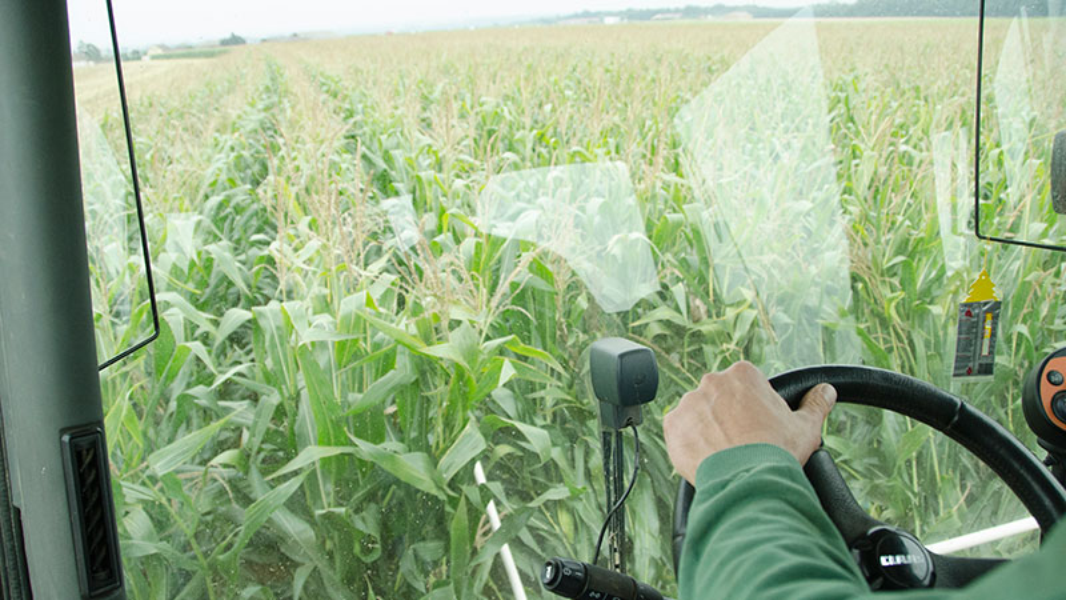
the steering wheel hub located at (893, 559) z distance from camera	110.6 centimeters
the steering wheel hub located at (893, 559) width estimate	8.0 centimeters
